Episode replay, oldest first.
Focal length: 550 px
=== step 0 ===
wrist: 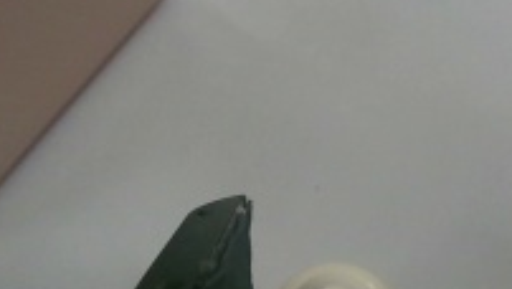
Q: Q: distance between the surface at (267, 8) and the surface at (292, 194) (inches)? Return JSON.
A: {"value_in": 2.9}
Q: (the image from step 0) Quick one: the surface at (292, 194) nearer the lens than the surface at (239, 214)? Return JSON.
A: {"value": false}
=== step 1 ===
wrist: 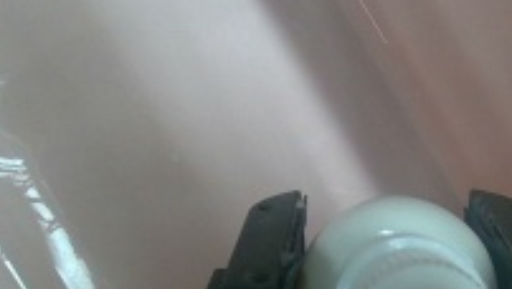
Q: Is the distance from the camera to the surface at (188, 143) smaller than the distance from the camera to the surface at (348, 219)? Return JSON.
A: {"value": false}
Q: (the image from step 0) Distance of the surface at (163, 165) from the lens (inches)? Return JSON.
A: {"value_in": 7.6}
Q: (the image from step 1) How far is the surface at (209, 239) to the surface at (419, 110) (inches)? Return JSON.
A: {"value_in": 3.1}
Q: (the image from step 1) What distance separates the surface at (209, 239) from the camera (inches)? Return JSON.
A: {"value_in": 7.0}
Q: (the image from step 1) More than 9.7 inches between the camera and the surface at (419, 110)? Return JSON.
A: {"value": false}
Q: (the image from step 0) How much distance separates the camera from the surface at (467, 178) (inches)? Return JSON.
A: {"value_in": 6.9}
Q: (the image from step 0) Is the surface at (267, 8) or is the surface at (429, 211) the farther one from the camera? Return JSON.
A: {"value": "surface at (267, 8)"}
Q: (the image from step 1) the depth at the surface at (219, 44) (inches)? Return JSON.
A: {"value_in": 7.2}
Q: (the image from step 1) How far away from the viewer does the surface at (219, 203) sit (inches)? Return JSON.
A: {"value_in": 7.0}
